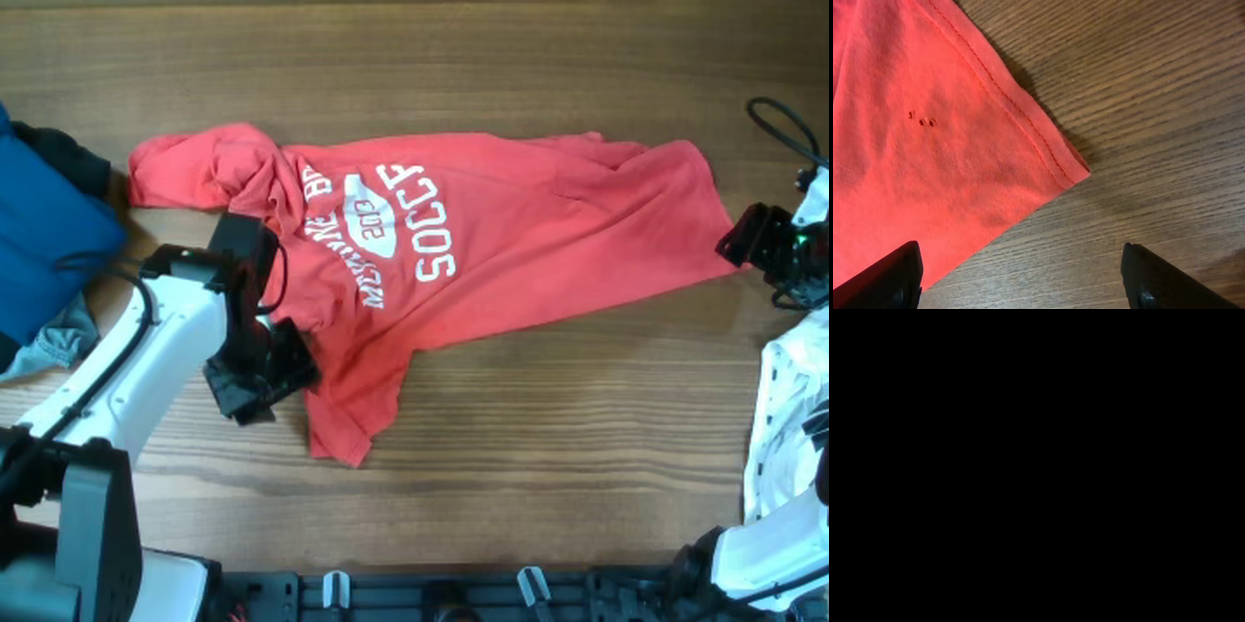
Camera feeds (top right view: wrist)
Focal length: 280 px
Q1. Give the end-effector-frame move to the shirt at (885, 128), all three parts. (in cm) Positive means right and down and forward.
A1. -8.3, -1.8, 7.9

